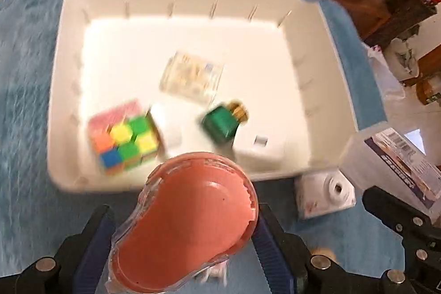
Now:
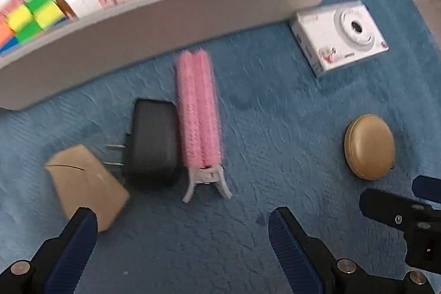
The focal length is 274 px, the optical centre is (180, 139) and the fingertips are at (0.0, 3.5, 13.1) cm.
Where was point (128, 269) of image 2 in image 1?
out of view
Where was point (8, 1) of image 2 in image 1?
[111, 110]
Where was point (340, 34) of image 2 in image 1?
[325, 193]
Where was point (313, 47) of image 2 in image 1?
[303, 200]
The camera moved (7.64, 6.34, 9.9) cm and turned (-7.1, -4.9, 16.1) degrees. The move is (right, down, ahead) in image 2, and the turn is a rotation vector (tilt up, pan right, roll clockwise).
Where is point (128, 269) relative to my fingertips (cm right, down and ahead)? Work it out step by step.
Same point in image 1: out of view, so can't triangulate
Depth by eye ≈ 18.2 cm
Right of the camera ≈ -3.8 cm
Down from the camera ≈ 9.5 cm
Offset = (right, down, depth) - fingertips = (-3.8, 9.5, 18.2) - (0.0, 3.5, 13.1) = (-3.8, 6.0, 5.1) cm
Is that point where the fingertips would close? no
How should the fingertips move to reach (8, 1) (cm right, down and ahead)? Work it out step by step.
Same point in image 1: (111, 110)
Lens distortion: too large to triangulate
Depth by eye ≈ 15.8 cm
Right of the camera ≈ -13.1 cm
Down from the camera ≈ -10.5 cm
Offset = (right, down, depth) - fingertips = (-13.1, -10.5, 15.8) - (0.0, 3.5, 13.1) = (-13.1, -14.0, 2.7) cm
Is that point where the fingertips would close? no
